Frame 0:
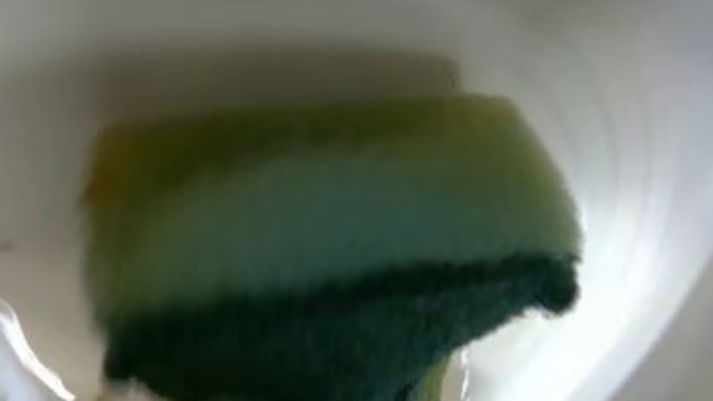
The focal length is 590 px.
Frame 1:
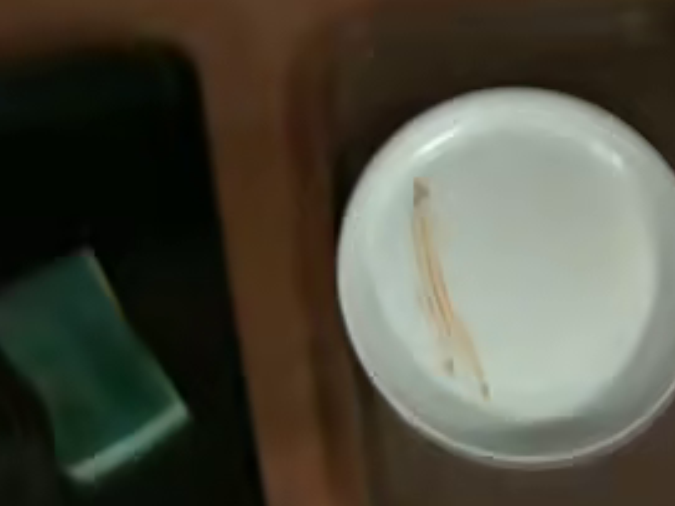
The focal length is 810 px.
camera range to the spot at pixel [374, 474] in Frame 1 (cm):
40.7
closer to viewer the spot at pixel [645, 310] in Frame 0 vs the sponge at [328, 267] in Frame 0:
sponge at [328, 267] in Frame 0
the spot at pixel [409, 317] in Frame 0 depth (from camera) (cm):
8.3
